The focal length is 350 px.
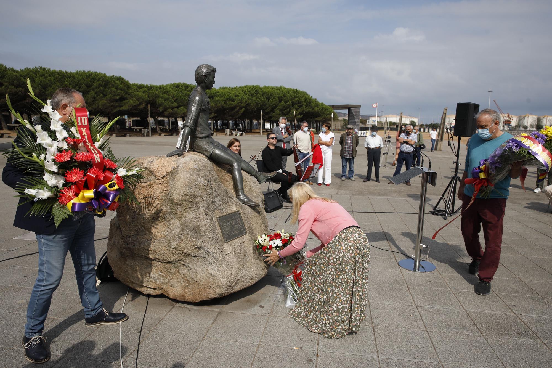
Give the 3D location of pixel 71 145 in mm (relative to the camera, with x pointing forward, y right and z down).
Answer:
(2646, -1547, -290)

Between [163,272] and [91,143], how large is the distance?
155 centimetres

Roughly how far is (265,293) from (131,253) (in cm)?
153

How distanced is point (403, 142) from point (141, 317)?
9939 mm

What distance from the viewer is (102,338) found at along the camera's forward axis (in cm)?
308

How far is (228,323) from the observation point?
3.37 m

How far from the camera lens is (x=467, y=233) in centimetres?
438

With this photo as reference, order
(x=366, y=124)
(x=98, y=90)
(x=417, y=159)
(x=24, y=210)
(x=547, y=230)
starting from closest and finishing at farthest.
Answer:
1. (x=24, y=210)
2. (x=547, y=230)
3. (x=417, y=159)
4. (x=98, y=90)
5. (x=366, y=124)

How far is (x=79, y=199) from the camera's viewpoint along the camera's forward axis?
258cm

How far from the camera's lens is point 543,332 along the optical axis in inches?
129

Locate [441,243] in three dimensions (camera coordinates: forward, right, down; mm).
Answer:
(5867, 2769, 999)

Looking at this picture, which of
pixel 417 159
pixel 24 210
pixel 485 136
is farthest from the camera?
pixel 417 159

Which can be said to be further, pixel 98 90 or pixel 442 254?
pixel 98 90

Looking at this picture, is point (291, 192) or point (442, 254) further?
point (442, 254)

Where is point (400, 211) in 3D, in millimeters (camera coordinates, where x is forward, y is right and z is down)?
(8055, 2861, 629)

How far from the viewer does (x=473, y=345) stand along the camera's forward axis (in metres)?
3.04

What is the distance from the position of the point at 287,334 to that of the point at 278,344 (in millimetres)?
182

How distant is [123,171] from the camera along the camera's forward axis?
2861mm

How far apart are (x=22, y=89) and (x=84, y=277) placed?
1333 inches

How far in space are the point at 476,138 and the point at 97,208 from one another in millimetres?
4209

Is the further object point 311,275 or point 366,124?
point 366,124

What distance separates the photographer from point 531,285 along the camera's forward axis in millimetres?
4262

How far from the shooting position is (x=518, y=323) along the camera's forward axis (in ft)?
11.2
